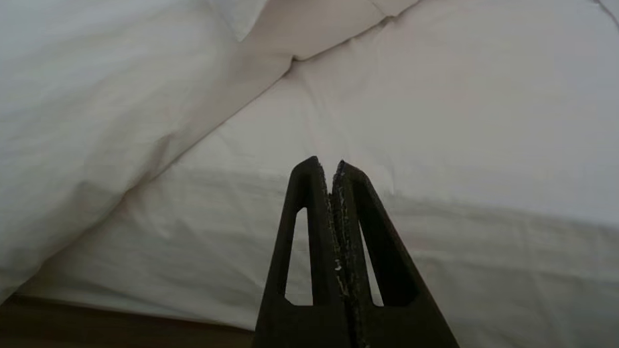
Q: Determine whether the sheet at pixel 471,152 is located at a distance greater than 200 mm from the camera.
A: Yes.
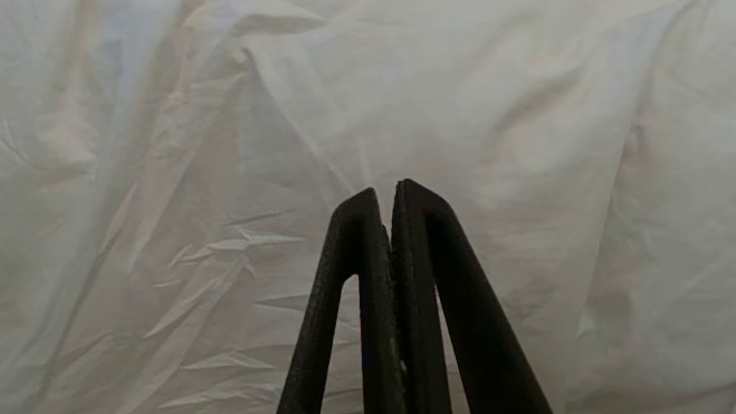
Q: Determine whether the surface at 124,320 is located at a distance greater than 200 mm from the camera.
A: Yes.
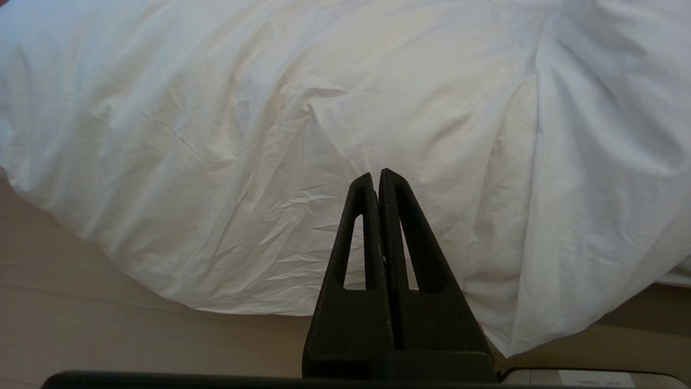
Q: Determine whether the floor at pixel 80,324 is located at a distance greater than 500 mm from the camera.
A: Yes.
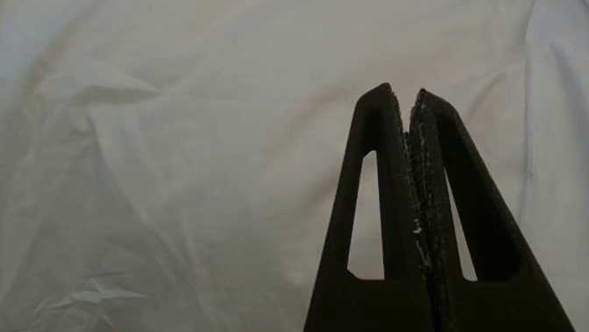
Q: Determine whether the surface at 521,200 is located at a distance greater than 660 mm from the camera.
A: No.
